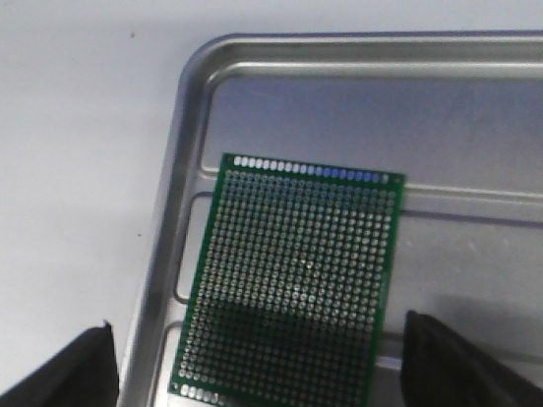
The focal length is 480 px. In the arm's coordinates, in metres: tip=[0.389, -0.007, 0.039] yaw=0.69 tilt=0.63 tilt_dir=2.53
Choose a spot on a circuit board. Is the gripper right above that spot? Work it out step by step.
Circuit board: pixel (292, 296)
Going straight down, the gripper lands at: (282, 355)
Gap right in the picture ≈ 0.004 m
Gap up in the picture ≈ 0.017 m
Picture right, in the arm's axes = (cos(yaw), sin(yaw)) = (cos(0.69), sin(0.69)) = (0.771, 0.637)
Picture up, in the arm's axes = (-sin(yaw), cos(yaw)) = (-0.637, 0.771)
Move = gap right × picture right + gap up × picture up = 0.004 × (0.771, 0.637) + 0.017 × (-0.637, 0.771) = (-0.008, 0.016) m
New position = tip + move = (0.389, -0.007) + (-0.008, 0.016) = (0.381, 0.009) m
Length of the move = √((-0.008)² + 0.016²) = 0.018 m
Lined up (within 0.02 m)? 0.018 < 0.02, so yes
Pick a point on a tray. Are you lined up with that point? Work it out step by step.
Tray: pixel (159, 296)
Going straight down, the gripper lands at: (282, 355)
Gap right in the picture ≈ -0.041 m
Gap up in the picture ≈ 0.020 m
Picture right, in the arm's axes = (cos(yaw), sin(yaw)) = (cos(0.69), sin(0.69)) = (0.771, 0.637)
Picture up, in the arm's axes = (-sin(yaw), cos(yaw)) = (-0.637, 0.771)
Move = gap right × picture right + gap up × picture up = -0.041 × (0.771, 0.637) + 0.020 × (-0.637, 0.771) = (-0.044, -0.011) m
New position = tip + move = (0.389, -0.007) + (-0.044, -0.011) = (0.345, -0.018) m
Length of the move = √((-0.044)² + (-0.011)²) = 0.045 m
Lined up (within 0.02 m)? 0.045 ≥ 0.02, so no
